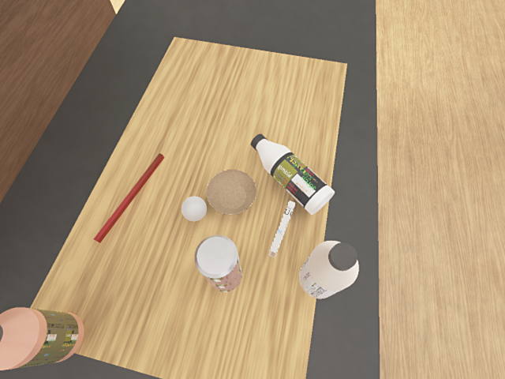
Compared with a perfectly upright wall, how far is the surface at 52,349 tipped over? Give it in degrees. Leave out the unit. 0
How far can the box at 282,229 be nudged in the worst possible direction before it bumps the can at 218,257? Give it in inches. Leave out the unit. 2
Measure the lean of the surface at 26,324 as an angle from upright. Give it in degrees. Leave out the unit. 35
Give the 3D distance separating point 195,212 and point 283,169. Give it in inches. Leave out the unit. 6
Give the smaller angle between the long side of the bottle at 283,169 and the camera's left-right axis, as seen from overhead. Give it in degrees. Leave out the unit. 50
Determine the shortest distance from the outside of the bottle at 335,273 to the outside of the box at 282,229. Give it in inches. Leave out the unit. 2
